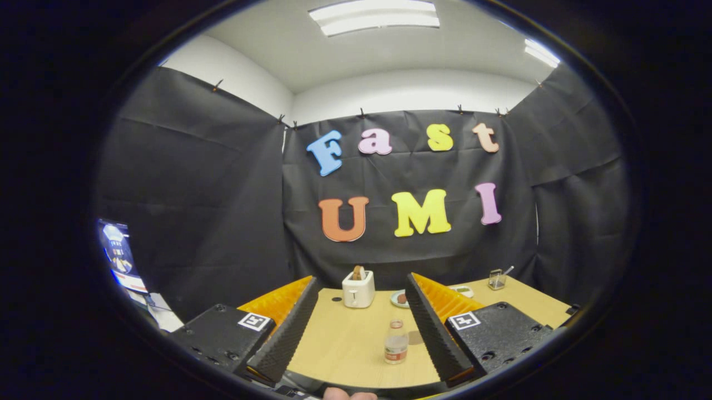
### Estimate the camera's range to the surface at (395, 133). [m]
Maybe 1.188 m.

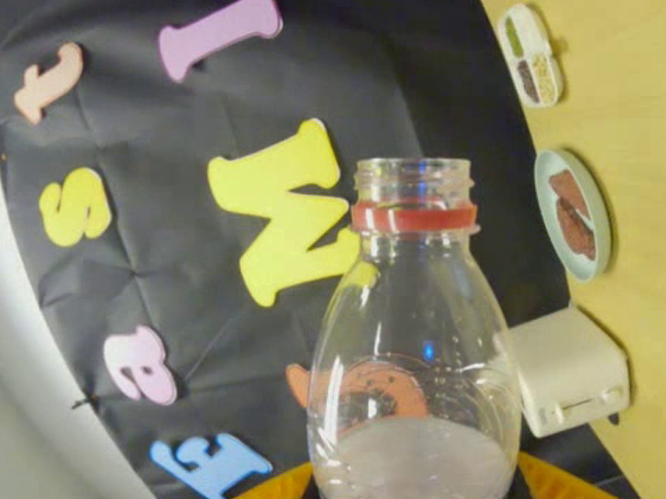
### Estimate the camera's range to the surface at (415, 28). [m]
Maybe 0.748 m.

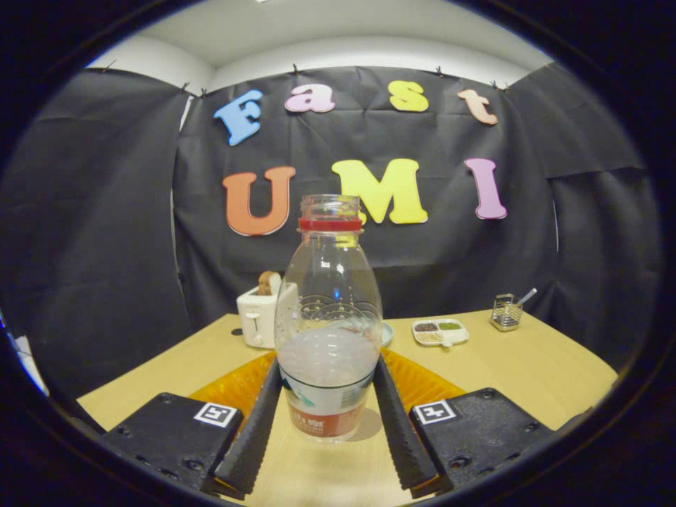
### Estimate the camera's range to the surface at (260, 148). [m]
Maybe 0.694 m.

